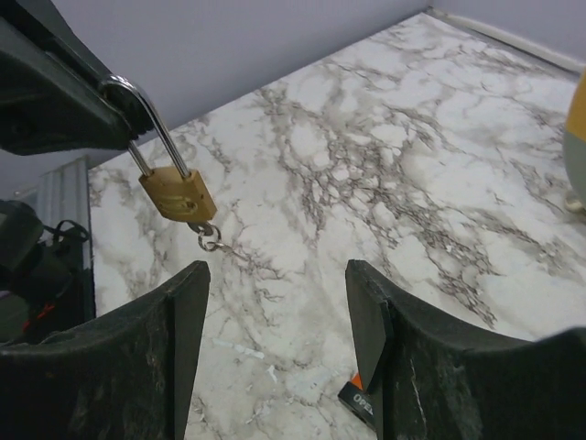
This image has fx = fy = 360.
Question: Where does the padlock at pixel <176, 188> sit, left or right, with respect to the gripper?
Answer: Left, that's it.

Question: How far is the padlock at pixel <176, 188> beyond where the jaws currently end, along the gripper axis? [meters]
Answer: I'd say 0.036 m.

